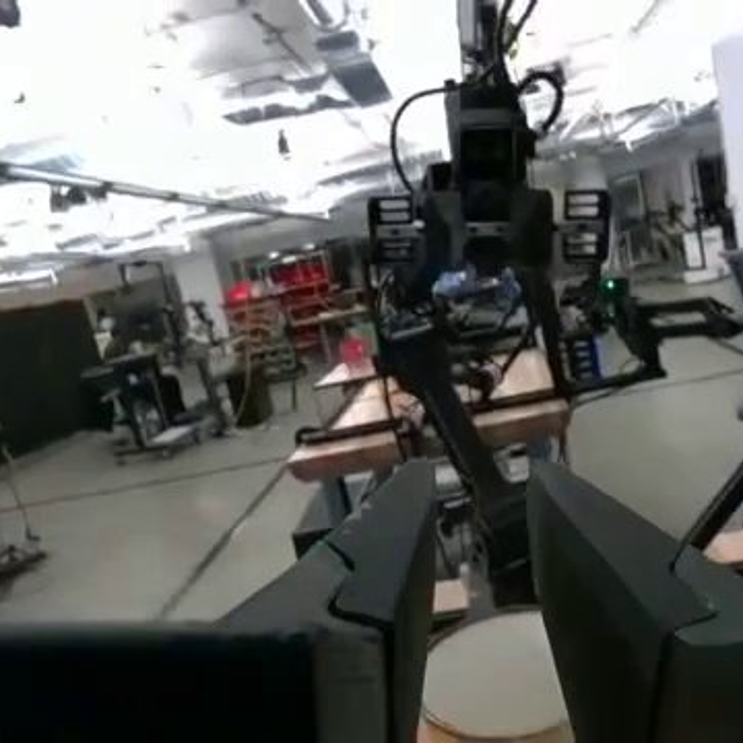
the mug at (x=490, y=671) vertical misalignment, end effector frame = 17 cm down.
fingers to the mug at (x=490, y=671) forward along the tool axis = 14 cm.
